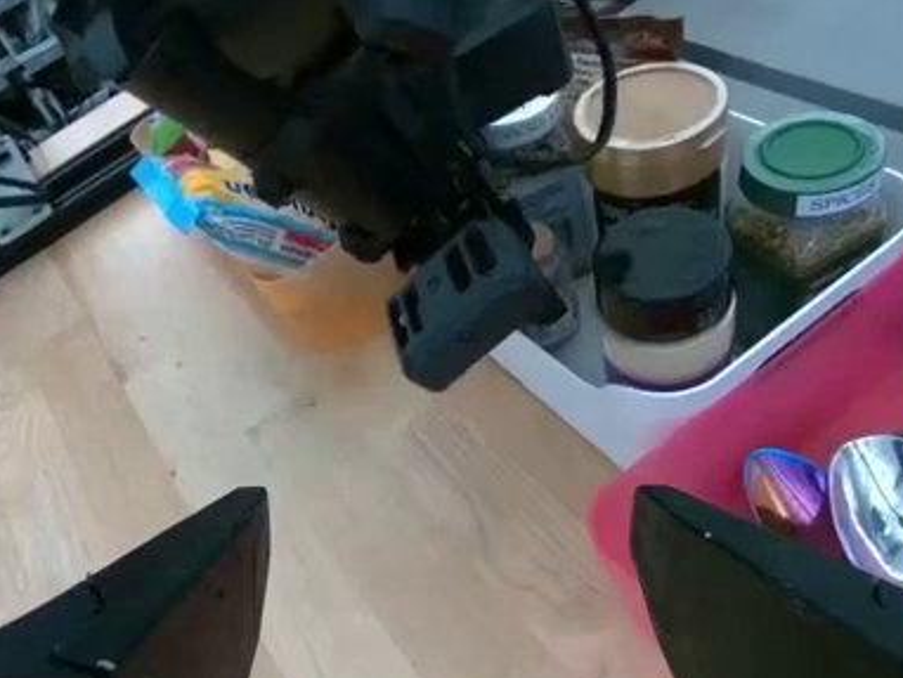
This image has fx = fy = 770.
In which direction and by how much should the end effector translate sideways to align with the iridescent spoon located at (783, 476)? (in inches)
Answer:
Right 5.7 in
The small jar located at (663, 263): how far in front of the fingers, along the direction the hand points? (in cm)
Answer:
15.4 cm
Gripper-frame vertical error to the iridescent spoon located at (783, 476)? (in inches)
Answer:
Down 3.0 in
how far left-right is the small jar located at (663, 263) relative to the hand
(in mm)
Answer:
Right 84 mm
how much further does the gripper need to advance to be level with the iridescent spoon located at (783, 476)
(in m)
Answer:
0.161 m
